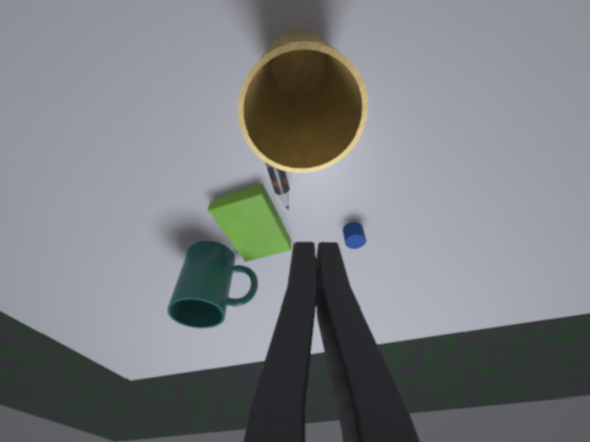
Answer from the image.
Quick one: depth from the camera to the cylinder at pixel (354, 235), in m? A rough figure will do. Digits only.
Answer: 0.35
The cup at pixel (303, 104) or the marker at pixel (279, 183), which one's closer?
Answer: cup
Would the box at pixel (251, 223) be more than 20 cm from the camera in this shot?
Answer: yes
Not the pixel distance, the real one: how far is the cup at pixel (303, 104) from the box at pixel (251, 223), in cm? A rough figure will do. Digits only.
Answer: 15
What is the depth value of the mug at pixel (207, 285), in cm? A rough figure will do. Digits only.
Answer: 34
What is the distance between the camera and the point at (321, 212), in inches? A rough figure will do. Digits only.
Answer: 14
